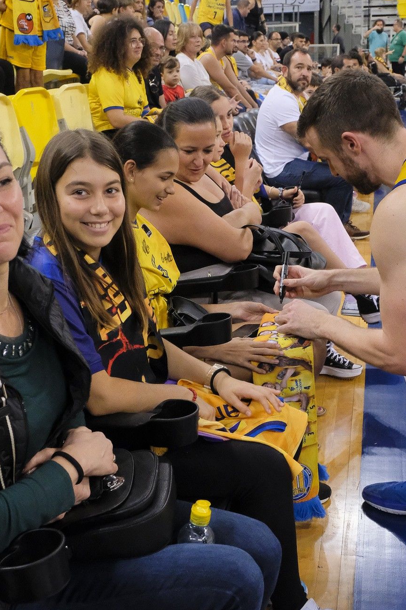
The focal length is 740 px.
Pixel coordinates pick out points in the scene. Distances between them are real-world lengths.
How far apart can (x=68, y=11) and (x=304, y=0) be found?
12371 mm

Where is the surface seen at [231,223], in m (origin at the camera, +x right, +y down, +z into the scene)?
(0.11, -0.30, 2.77)

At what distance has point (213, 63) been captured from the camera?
6889mm

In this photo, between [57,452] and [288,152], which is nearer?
[57,452]

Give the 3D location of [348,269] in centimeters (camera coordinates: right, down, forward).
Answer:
(47, -11, 237)

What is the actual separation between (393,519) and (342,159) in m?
1.11

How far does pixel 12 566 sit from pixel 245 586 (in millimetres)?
400

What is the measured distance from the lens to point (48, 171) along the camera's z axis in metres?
1.65

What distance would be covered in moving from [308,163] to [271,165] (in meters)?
0.27

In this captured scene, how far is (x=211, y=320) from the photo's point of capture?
205cm

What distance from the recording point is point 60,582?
990 mm

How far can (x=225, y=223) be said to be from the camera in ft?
8.45

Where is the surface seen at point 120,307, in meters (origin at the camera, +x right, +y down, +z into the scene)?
(-0.19, 0.01, 1.68)

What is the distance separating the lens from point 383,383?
10.4ft

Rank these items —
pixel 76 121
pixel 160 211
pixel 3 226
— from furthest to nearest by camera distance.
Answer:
pixel 76 121
pixel 160 211
pixel 3 226

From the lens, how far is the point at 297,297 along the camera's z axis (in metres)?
2.52

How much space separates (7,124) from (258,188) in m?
1.27

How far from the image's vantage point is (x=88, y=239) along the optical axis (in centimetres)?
164

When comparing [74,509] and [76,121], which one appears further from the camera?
[76,121]

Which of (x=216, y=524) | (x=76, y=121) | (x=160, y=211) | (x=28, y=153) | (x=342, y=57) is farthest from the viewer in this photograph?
(x=342, y=57)

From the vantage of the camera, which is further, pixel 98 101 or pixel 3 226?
pixel 98 101

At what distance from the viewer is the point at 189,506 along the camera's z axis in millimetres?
1491

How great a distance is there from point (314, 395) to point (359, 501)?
404 mm
